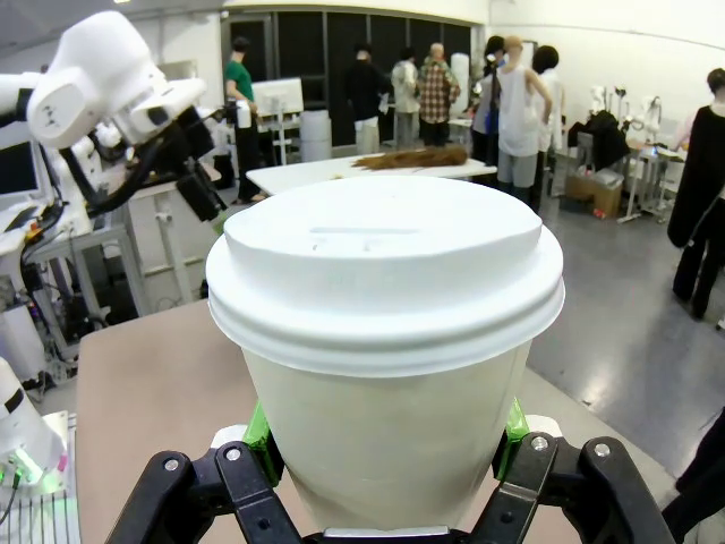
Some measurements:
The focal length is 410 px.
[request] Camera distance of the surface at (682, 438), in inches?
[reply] Maybe 56.9 inches.
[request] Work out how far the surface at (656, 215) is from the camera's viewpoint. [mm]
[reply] 4035 millimetres or so.
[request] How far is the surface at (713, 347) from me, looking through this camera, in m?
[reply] Looks like 1.975 metres.
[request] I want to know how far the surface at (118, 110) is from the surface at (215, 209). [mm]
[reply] approx 176 millimetres
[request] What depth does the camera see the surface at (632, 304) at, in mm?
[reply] Its depth is about 2483 millimetres.
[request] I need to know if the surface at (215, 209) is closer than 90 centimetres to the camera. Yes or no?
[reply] yes
